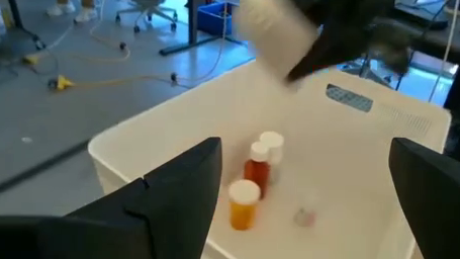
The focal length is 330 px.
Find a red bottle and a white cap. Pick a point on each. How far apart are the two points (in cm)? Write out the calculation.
Red bottle: pixel (256, 168), depth ≈ 53.2 cm
White cap: pixel (245, 192), depth ≈ 49.2 cm
Offset across the image ≈ 3.2 cm
Depth offset = 53.2 - 49.2 = 4.0 cm
Distance = sqrt(offset across the image^2 + depth offset^2) = sqrt(3.2^2 + 4.0^2) = 5.1 cm
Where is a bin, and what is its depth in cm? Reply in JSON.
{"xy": [339, 117], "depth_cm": 55.5}
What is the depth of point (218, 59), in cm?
310.1
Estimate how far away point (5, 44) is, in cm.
263.9
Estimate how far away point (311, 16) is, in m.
0.33
